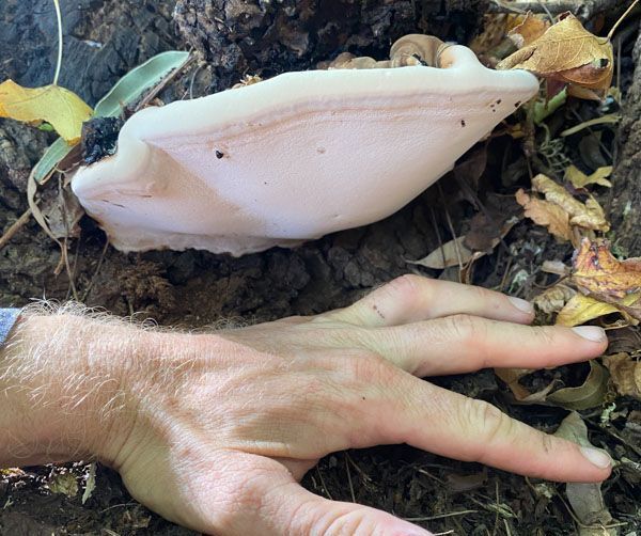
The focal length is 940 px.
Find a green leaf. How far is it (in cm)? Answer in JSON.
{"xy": [116, 101], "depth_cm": 44.3}
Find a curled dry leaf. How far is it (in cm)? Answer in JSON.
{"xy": [566, 57], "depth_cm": 38.1}
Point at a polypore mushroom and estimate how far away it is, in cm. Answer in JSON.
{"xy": [296, 151], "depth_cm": 35.1}
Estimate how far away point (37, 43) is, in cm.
47.5
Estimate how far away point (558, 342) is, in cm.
41.0
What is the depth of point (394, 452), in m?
0.412
